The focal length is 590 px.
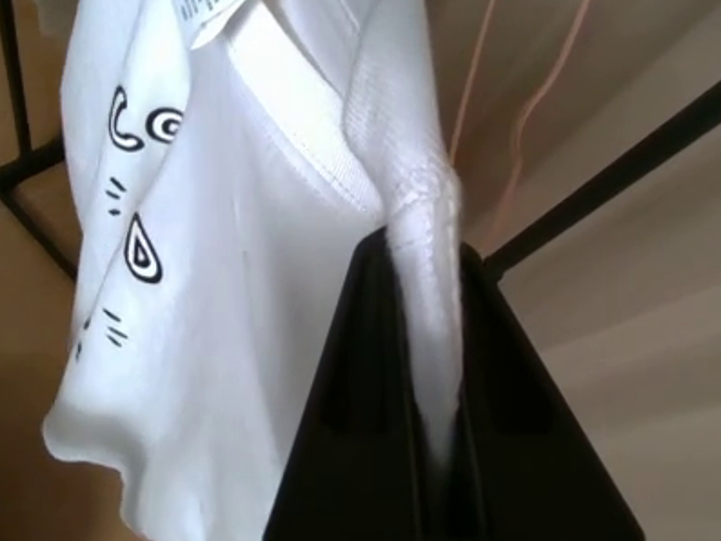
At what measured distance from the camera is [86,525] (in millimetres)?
1046

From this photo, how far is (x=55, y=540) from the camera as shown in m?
1.017

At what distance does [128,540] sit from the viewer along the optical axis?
106.1 centimetres

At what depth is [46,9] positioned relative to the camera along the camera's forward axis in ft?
4.301

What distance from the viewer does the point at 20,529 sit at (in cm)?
100.2

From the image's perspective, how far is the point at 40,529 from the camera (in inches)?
39.98

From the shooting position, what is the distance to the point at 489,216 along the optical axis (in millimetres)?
962
